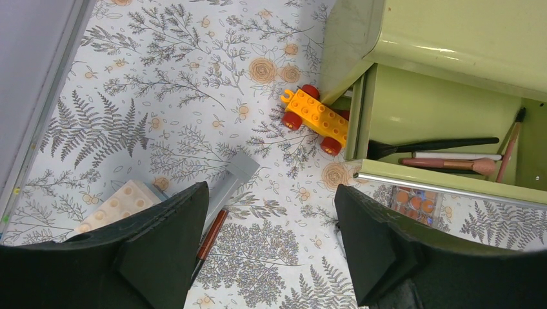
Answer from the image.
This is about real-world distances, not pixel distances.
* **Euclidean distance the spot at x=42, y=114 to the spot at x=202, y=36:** 23 cm
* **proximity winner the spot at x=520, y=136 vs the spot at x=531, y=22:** the spot at x=531, y=22
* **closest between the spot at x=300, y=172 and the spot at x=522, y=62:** the spot at x=522, y=62
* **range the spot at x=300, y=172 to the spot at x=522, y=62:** 25 cm
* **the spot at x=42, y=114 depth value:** 35 cm
